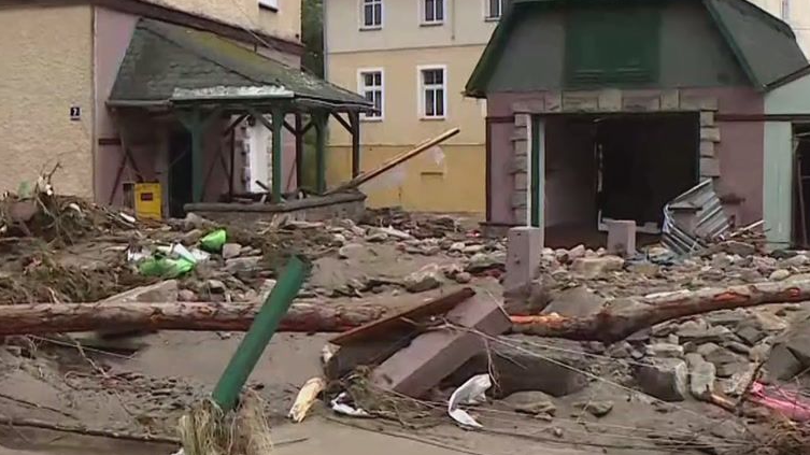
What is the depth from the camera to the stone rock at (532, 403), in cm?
830.5
